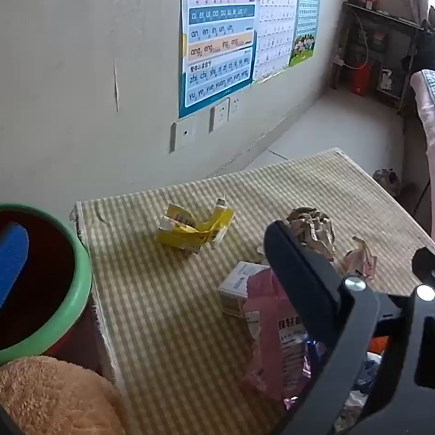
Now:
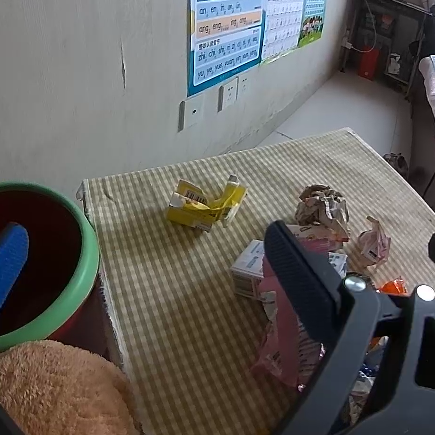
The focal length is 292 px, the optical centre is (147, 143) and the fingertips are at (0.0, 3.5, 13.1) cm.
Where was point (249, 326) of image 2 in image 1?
[236, 343]
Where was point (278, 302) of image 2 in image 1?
[262, 320]
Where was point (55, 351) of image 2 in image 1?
[50, 366]
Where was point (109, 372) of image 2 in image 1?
[102, 386]
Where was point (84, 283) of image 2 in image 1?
[78, 300]
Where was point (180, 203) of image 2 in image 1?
[170, 226]
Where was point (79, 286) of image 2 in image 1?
[73, 304]
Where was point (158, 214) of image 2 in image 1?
[149, 237]
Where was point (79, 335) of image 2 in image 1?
[72, 352]
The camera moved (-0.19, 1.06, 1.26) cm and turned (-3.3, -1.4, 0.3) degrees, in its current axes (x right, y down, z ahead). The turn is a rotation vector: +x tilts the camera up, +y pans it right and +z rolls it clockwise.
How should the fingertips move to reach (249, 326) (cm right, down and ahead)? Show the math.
Same point in image 1: (236, 343)
Lens distortion: too large to triangulate
Depth ~ 23.9 cm
Right of the camera ~ 10.3 cm
Down from the camera ~ 18.4 cm
Offset = (right, down, depth) - fingertips = (10.3, 18.4, 23.9) - (0.0, 3.5, 13.1) = (10.3, 14.9, 10.8) cm
Between the fingers? no
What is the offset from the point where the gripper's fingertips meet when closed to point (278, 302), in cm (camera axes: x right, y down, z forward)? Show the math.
Same point in image 1: (262, 320)
Lens distortion: too large to triangulate
Depth ~ 17.2 cm
Right of the camera ~ 9.4 cm
Down from the camera ~ 11.5 cm
Offset = (right, down, depth) - fingertips = (9.4, 11.5, 17.2) - (0.0, 3.5, 13.1) = (9.4, 8.0, 4.1) cm
Between the fingers? no
